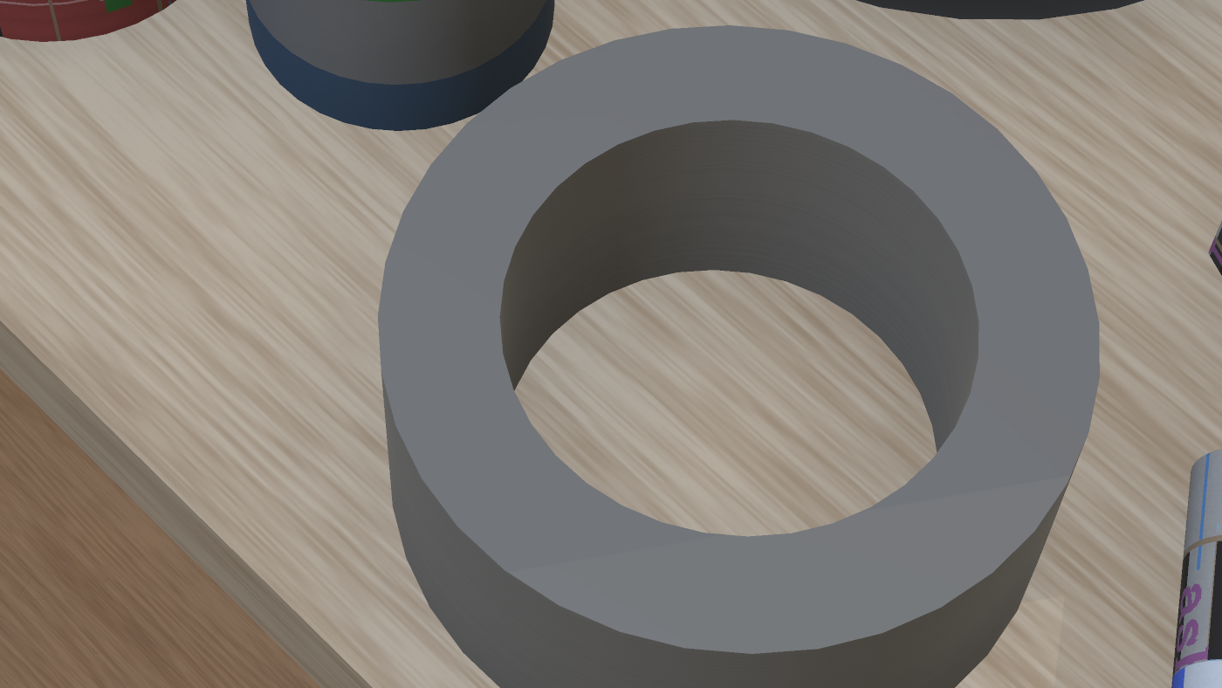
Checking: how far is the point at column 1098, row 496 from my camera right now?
approx. 47.6 centimetres
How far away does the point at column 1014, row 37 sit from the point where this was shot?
approx. 52.4 centimetres
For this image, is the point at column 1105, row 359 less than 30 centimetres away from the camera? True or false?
false
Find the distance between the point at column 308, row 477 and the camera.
approx. 47.3 centimetres
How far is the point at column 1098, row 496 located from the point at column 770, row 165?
approx. 8.1 centimetres
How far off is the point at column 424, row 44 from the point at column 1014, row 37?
approx. 11.6 centimetres
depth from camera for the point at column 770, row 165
approx. 46.5 centimetres
